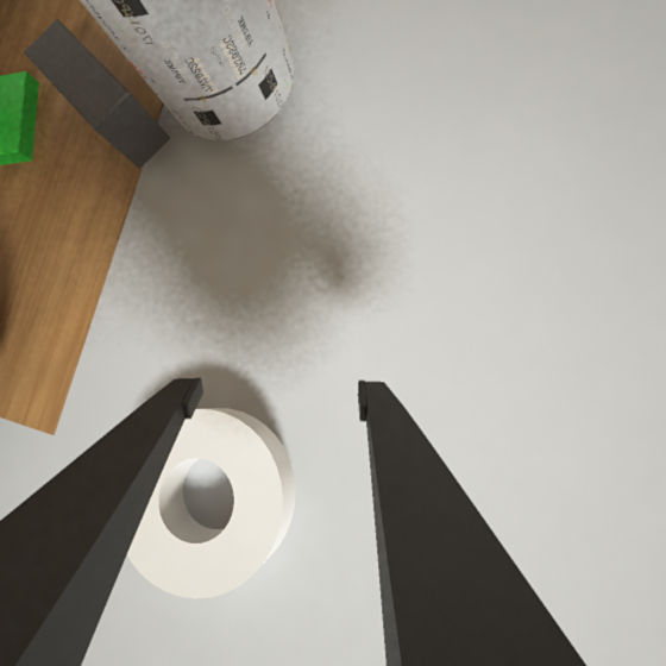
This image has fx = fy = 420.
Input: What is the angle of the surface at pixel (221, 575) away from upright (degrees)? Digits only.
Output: 90
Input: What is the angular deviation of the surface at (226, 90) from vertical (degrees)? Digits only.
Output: 0
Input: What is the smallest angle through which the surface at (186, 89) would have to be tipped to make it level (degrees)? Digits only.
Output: 90
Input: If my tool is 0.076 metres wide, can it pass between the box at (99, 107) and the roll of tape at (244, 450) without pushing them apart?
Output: Yep.
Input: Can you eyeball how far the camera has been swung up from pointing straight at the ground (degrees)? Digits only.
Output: 13
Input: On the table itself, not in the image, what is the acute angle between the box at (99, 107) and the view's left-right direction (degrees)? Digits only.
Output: 47
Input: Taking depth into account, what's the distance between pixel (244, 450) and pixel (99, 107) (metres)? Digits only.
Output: 0.160
